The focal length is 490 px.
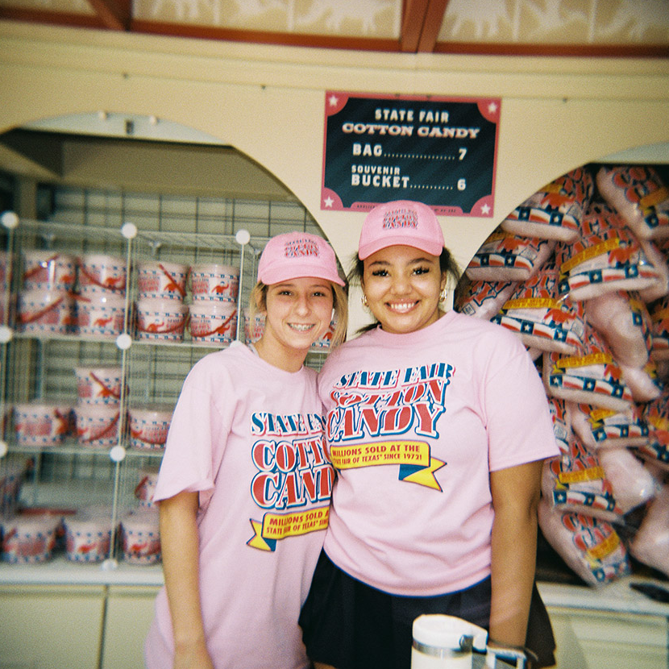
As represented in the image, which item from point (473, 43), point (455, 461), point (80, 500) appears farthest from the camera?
point (80, 500)

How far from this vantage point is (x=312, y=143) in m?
1.50

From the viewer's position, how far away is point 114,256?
5.24 ft

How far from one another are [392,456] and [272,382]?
307 millimetres

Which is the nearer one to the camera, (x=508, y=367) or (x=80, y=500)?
(x=508, y=367)

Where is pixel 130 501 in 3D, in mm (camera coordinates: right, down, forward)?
(-729, 601, 1753)

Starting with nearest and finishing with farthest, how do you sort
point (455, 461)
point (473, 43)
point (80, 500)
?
point (455, 461), point (473, 43), point (80, 500)

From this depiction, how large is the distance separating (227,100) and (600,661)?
1.77m

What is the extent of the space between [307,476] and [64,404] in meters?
1.01

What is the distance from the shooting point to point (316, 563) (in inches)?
42.6

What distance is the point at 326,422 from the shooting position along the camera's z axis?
3.70 feet

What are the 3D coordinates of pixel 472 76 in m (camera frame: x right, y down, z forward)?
(0.41, -0.75, 1.44)

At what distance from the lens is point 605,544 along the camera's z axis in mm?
1478

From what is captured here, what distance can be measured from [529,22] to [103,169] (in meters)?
1.37

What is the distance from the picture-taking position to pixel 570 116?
4.74ft

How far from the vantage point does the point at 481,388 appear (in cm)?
99

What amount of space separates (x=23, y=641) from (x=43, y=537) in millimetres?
290

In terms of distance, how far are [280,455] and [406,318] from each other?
0.40 metres

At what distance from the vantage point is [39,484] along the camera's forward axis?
1740 millimetres

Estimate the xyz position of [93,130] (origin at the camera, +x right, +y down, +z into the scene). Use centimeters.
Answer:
(-71, -60, 151)

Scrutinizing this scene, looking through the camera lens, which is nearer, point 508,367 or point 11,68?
point 508,367

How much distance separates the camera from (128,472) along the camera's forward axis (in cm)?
181

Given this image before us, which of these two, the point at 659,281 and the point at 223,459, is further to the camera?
the point at 659,281
